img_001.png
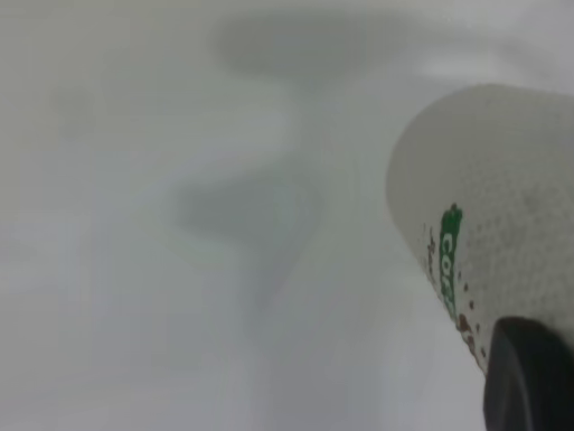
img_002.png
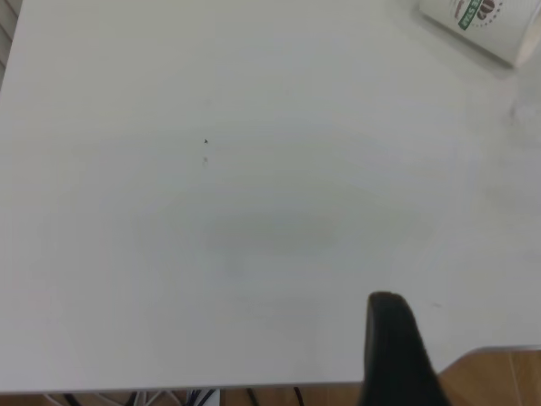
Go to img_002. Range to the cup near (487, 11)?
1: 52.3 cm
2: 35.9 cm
1
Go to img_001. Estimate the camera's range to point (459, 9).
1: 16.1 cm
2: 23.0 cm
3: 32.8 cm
3
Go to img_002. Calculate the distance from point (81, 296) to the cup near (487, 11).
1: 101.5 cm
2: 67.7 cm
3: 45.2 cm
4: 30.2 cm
3
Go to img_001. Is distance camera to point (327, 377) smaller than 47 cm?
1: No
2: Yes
2
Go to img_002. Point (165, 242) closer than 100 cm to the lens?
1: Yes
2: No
1
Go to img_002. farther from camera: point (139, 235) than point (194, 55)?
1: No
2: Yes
1
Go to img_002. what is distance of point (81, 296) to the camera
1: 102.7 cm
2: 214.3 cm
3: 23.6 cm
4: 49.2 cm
4
